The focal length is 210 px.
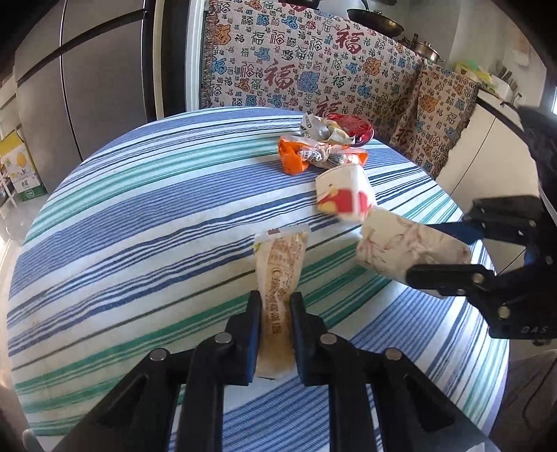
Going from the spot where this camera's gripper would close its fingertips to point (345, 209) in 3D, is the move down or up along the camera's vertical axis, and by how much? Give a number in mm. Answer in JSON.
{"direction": "up", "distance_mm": 61}

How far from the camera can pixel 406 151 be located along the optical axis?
90.1 cm

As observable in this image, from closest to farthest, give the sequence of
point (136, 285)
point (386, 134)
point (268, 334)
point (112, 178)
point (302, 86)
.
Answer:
point (268, 334) → point (136, 285) → point (112, 178) → point (302, 86) → point (386, 134)

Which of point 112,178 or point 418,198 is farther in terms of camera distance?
point 418,198

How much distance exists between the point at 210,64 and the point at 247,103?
0.792 ft

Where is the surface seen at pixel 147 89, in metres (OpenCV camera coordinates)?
(-0.499, -0.580, 0.562)

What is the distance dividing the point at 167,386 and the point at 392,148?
119.9 cm

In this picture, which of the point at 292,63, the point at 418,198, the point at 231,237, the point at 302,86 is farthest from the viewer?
the point at 302,86

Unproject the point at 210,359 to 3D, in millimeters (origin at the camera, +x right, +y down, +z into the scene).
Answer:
(-23, 43, 63)

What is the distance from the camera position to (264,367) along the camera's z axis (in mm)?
98

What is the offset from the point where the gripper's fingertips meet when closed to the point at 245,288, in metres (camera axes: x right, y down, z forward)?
(-0.021, 0.001, 0.015)

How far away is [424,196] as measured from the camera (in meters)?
0.279

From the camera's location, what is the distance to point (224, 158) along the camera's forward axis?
24.3cm

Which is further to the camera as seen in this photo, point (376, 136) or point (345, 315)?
point (376, 136)

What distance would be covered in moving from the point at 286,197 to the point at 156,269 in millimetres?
140

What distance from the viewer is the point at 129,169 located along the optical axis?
0.209m

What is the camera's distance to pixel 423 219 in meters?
0.238

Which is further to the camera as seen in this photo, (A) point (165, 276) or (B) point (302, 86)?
(B) point (302, 86)

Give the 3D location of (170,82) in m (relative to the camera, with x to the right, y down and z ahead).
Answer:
(-0.396, -0.587, 0.567)

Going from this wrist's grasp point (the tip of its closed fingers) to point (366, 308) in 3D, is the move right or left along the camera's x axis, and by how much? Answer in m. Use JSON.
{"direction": "right", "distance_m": 0.071}

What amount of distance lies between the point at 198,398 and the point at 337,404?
40 millimetres

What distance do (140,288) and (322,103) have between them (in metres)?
0.960

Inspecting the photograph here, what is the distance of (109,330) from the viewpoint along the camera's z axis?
0.341ft

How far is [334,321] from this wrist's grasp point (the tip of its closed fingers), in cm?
5.0

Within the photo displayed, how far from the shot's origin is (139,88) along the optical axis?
1.785 feet

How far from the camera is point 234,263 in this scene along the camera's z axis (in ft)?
0.514
